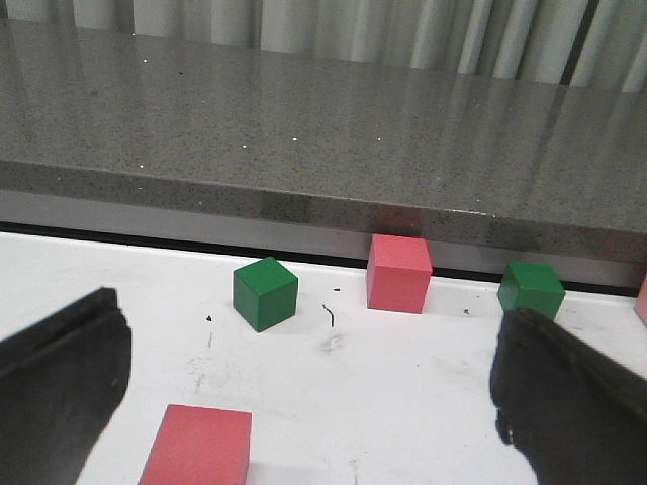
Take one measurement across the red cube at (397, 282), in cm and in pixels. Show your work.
Physical span ≈ 8.1 cm
Endpoints: (395, 310), (403, 236)
Span in the image = √((403 − 395)² + (310 − 236)²) = 74 px
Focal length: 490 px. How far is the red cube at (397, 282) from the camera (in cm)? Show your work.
Distance = focal length × physical span ÷ span in the image = 490 × 8.1 ÷ 74 = 53.6 cm
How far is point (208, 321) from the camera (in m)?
0.499
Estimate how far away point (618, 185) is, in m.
0.654
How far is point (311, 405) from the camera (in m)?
0.427
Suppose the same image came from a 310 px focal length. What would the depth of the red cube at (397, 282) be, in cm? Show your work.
Distance = focal length × physical span ÷ span in the image = 310 × 8.1 ÷ 74 = 33.9 cm
